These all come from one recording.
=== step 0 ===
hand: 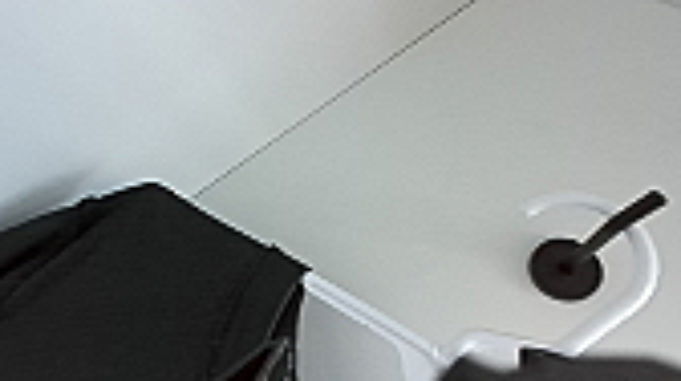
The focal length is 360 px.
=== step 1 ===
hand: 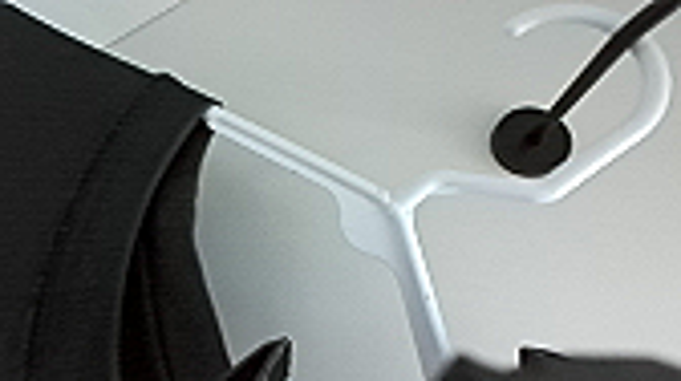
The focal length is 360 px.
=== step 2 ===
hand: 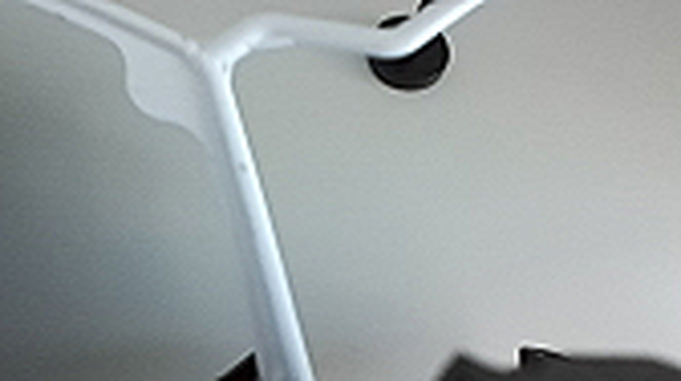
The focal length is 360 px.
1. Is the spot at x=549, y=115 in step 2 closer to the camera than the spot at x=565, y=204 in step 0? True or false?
true
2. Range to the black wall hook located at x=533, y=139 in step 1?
approx. 0.178m
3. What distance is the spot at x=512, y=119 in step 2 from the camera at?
approx. 0.182m
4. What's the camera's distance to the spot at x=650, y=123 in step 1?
approx. 0.184m
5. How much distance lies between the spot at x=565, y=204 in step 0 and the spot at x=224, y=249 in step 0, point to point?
approx. 0.207m
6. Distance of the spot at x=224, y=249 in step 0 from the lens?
approx. 0.187m
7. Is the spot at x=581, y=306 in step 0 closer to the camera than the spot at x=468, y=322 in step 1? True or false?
false
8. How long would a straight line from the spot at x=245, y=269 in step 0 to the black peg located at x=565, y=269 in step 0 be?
approx. 0.180m
